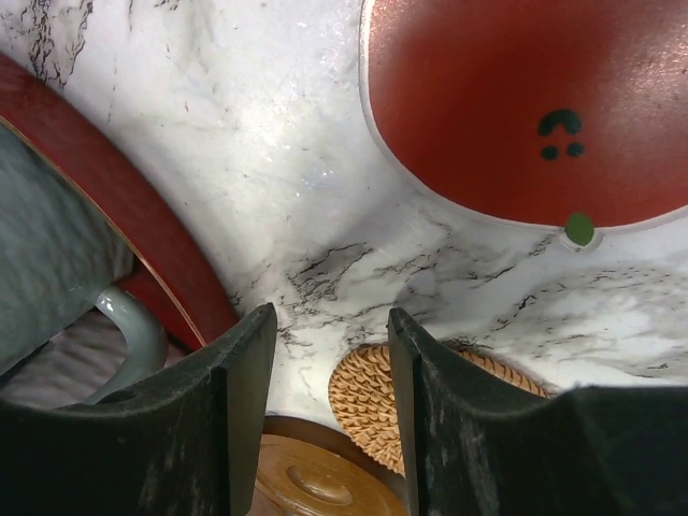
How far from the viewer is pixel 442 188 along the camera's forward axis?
0.377ft

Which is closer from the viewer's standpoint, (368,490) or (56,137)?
(56,137)

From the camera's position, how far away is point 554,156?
10.0cm

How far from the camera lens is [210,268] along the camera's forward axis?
0.169m

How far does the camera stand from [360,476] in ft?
0.711

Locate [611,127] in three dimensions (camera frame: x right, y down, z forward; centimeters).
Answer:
(5.8, -2.9, 9.2)

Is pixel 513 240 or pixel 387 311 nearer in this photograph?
pixel 513 240

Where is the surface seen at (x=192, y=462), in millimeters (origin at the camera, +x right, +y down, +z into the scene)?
(-26, 34, 71)

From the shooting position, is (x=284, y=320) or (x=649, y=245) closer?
(x=649, y=245)

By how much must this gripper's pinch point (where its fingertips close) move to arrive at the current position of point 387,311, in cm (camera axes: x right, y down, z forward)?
(2.0, -0.2, 0.2)

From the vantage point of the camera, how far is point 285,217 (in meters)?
0.141

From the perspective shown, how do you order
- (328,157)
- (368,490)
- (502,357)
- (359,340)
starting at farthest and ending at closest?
1. (368,490)
2. (359,340)
3. (502,357)
4. (328,157)

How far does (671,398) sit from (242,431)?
0.298ft

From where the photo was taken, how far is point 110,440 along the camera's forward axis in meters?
0.047

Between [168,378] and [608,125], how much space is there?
108 mm

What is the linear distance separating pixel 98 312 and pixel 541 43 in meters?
0.220

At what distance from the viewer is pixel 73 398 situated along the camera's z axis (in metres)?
0.175

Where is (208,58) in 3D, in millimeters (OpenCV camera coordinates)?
(-39, -56, 116)

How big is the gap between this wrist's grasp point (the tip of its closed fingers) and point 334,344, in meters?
0.028

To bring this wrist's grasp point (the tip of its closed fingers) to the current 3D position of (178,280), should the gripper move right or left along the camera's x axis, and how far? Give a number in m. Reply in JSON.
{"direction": "left", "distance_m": 0.053}

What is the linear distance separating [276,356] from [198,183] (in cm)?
8.8

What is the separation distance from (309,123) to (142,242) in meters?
0.068

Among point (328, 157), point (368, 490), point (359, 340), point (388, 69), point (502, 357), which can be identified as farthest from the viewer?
point (368, 490)

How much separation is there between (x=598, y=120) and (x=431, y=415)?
0.073 m

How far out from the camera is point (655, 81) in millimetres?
84

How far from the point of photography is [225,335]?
0.115m

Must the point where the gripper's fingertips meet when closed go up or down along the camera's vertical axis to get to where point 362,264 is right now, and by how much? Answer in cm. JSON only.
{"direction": "up", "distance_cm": 1.8}
